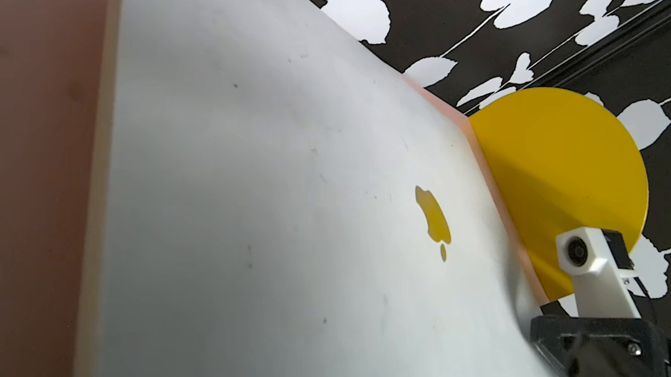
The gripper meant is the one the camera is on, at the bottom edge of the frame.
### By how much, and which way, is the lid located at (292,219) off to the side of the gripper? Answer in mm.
left: 30mm

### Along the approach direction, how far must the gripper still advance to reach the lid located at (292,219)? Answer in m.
0.036m

